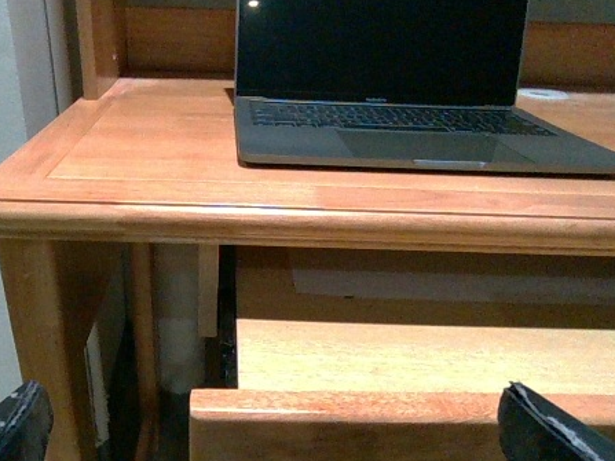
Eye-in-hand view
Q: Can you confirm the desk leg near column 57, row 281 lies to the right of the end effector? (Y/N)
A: N.
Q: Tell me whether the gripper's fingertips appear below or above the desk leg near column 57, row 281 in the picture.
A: Below.
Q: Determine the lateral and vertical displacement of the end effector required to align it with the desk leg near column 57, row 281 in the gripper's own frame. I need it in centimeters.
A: Left by 12.6 cm / down by 11.4 cm.
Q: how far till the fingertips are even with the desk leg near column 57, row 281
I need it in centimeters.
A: 25.2 cm.
